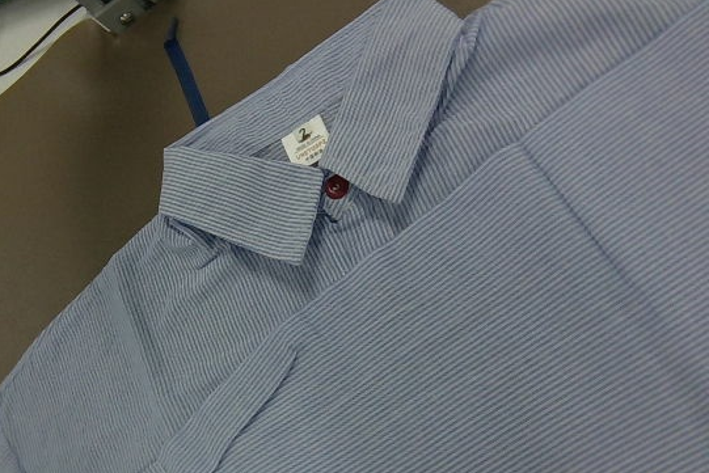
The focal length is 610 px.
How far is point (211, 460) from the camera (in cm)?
32.9
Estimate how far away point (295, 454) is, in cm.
31.0
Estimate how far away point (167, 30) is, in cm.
39.2
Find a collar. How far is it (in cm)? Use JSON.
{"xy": [303, 173], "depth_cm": 32.5}
